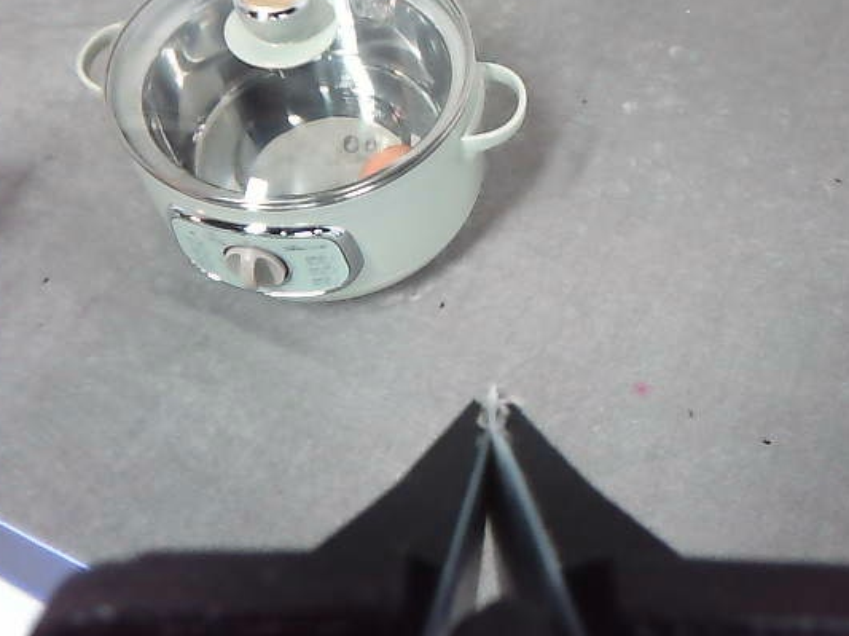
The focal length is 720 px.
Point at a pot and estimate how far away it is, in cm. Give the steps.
Location: (376, 217)
Endpoints: (163, 215), (463, 11)
Size in pixels = √((463 − 163)² + (215 − 11)²) = 363 px
True size ≈ 23.8 cm
Distance = focal length × true size ÷ size in pixels = 720 × 23.8 ÷ 363 = 47.2 cm
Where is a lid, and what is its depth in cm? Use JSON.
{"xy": [287, 66], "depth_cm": 44.1}
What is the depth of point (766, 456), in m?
0.487
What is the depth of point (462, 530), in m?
0.092
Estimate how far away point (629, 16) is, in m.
0.690
